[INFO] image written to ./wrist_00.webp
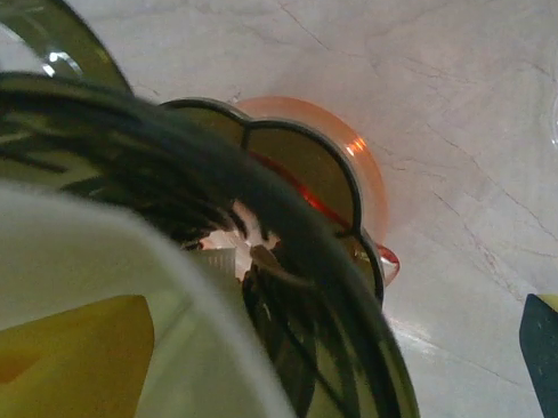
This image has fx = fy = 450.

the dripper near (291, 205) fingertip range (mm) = 48
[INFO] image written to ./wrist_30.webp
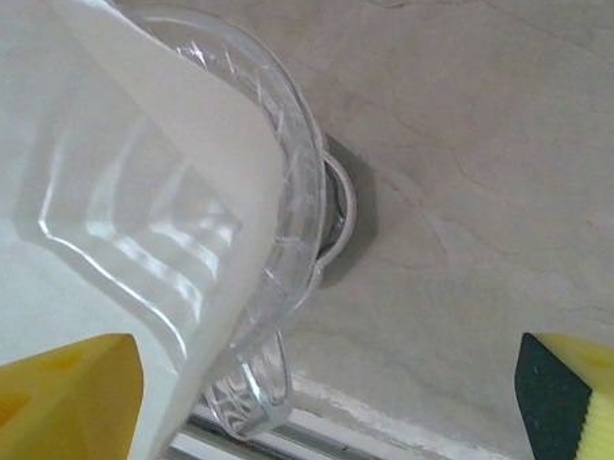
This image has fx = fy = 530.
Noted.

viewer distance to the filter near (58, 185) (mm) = 152
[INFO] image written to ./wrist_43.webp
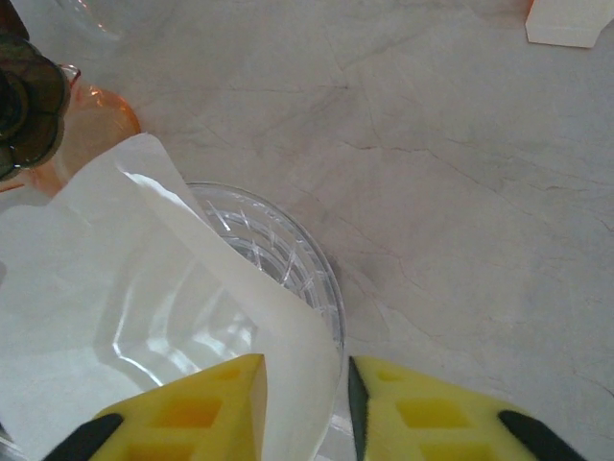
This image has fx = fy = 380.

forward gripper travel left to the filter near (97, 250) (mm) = 47
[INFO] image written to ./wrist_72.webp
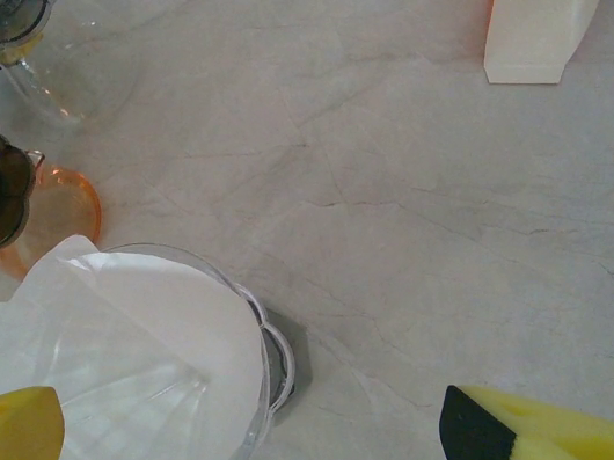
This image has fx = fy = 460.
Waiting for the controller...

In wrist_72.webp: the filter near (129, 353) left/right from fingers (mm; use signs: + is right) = -54
